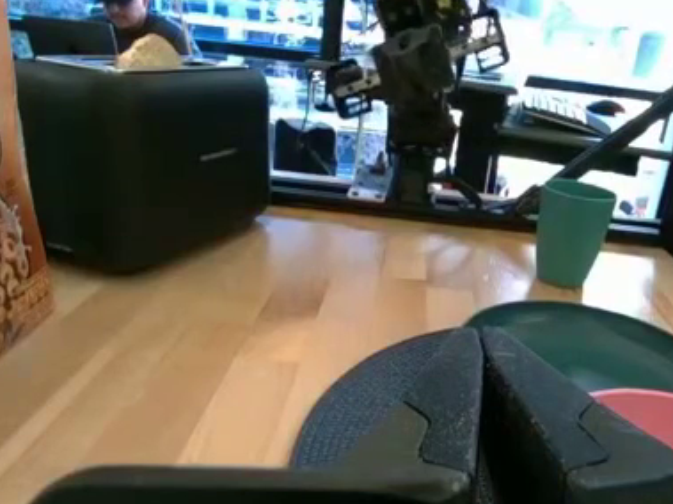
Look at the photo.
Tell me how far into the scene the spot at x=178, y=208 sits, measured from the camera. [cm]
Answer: 56.6 cm
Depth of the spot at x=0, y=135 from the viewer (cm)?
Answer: 40.2 cm
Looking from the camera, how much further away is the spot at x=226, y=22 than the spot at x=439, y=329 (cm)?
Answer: 300.0 cm
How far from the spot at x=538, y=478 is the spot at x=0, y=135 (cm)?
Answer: 42.5 cm
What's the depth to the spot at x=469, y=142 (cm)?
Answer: 118.4 cm
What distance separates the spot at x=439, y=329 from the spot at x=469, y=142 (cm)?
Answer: 77.9 cm
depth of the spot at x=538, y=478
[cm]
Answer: 6.5 cm
